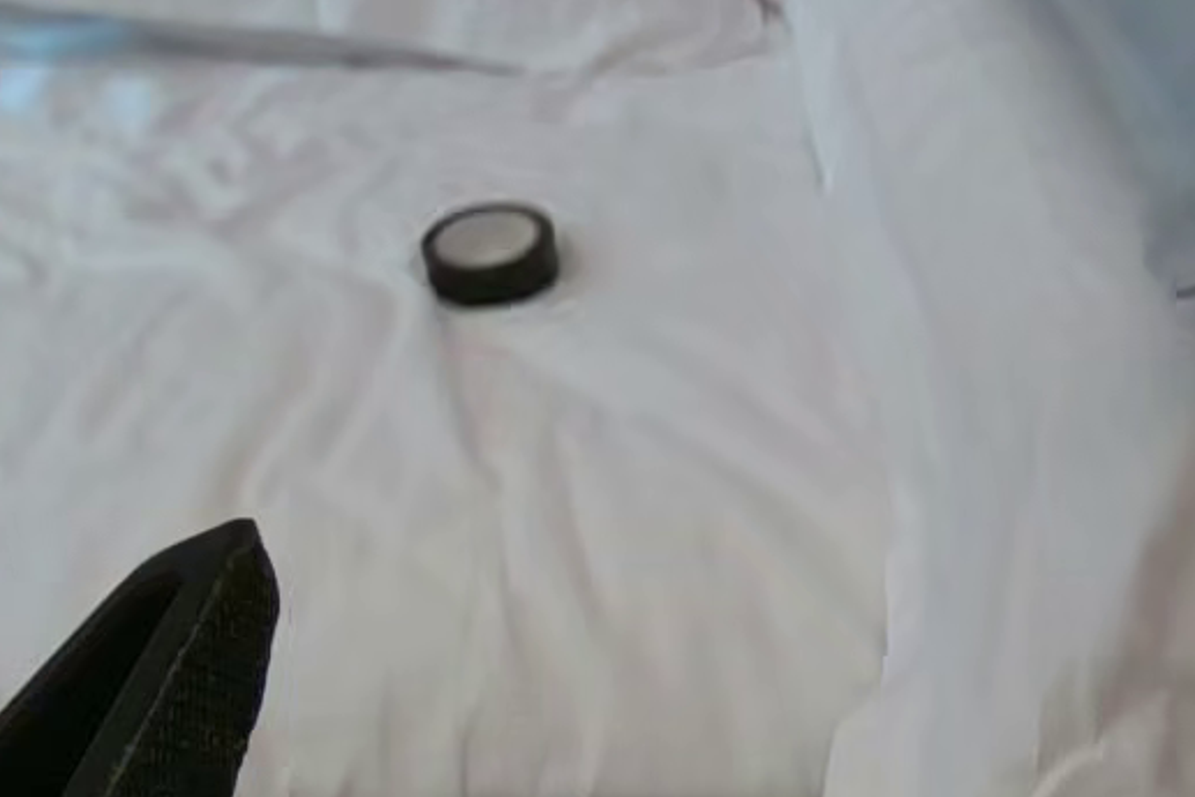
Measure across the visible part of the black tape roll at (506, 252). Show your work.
Actual span ≈ 5.4 cm
Edge pixels: (423, 264), (556, 245)
Span in pixels = √((556 − 423)² + (264 − 245)²) = 134 px
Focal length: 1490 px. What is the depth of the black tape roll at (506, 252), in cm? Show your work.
Depth = focal length × actual span ÷ span in pixels = 1490 × 5.4 ÷ 134 = 60.0 cm
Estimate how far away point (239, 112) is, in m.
0.765
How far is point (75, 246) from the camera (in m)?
0.636
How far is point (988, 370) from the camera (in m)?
0.412
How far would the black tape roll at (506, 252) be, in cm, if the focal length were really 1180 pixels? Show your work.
Depth = focal length × actual span ÷ span in pixels = 1180 × 5.4 ÷ 134 = 47.6 cm
